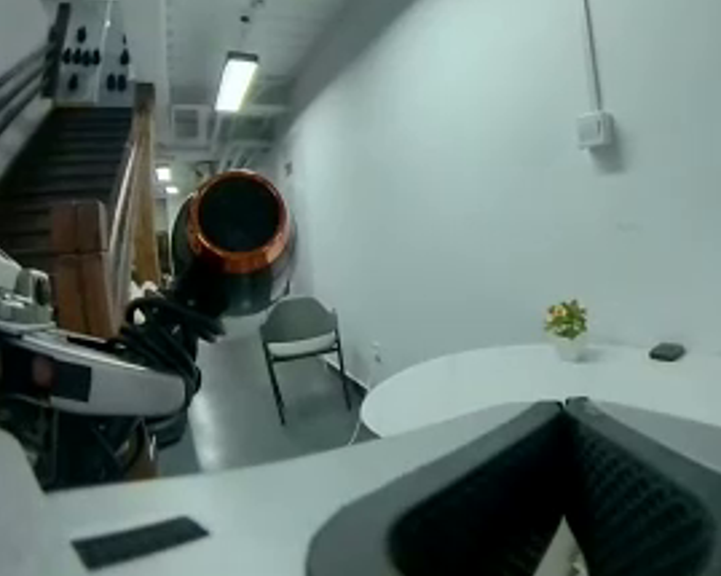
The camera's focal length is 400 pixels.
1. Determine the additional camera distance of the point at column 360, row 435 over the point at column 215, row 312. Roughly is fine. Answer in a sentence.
The offset in depth of the point at column 360, row 435 relative to the point at column 215, row 312 is 2.2 metres.
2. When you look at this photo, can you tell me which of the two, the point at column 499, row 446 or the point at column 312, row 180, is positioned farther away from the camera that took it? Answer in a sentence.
Comparing the point at column 312, row 180 and the point at column 499, row 446, the more distant object is the point at column 312, row 180.
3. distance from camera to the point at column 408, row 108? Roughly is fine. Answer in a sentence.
The point at column 408, row 108 appears at a camera distance of 1.8 metres.
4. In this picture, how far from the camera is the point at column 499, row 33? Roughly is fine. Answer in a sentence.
Along the camera's viewing axis, the point at column 499, row 33 is 1.1 metres out.
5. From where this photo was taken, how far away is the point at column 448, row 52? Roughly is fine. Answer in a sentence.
The z-distance from the camera to the point at column 448, row 52 is 1.4 metres.
